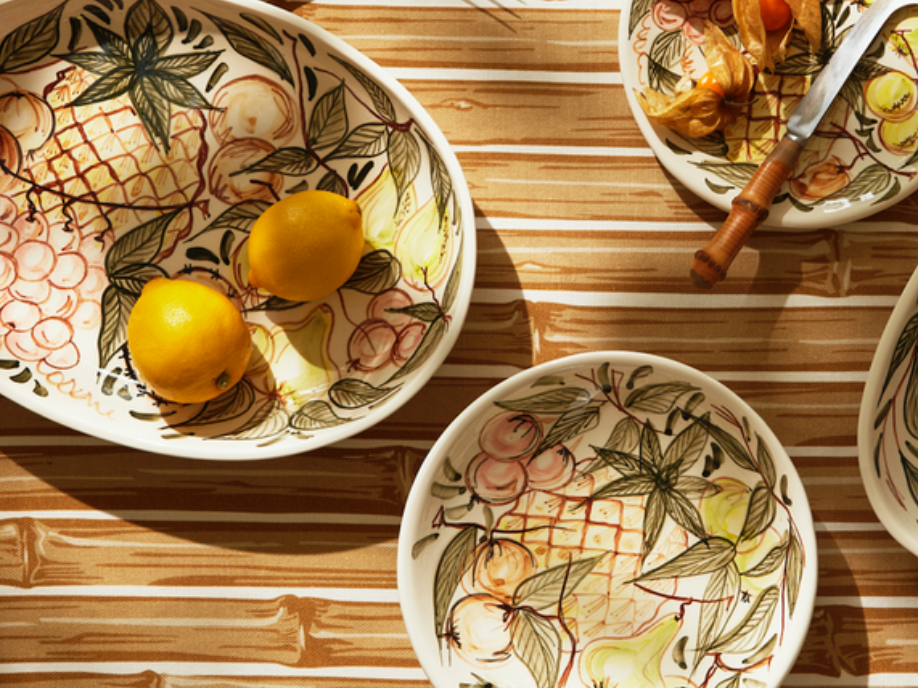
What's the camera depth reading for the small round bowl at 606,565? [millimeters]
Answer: ~719 mm.
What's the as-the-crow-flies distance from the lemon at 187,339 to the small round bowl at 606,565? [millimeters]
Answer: ~264 mm.
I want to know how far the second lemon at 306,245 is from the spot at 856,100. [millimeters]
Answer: ~313 mm.
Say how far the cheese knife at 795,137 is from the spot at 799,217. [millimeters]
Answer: ~45 mm.
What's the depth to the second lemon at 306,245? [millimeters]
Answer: ~669 mm.
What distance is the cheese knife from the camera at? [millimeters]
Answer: ~694 mm.
